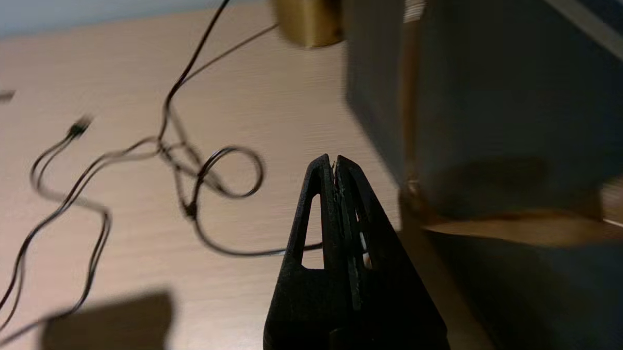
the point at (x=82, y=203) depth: 39 centimeters
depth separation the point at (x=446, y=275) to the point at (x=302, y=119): 9 centimeters
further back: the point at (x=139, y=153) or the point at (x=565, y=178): the point at (x=139, y=153)
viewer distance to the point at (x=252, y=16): 50 centimeters
